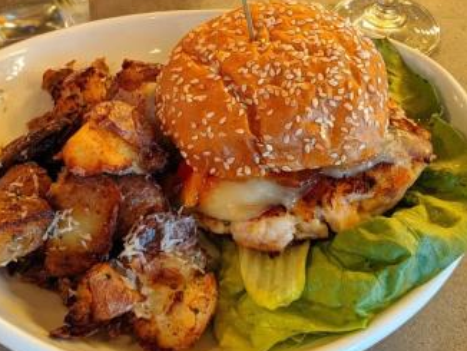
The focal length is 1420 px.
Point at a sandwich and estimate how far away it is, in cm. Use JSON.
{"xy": [285, 125], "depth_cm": 64.9}
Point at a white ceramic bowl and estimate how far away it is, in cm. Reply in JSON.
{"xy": [35, 308], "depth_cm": 64.3}
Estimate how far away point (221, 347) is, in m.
0.633
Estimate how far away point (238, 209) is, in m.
0.658
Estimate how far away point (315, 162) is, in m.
0.652
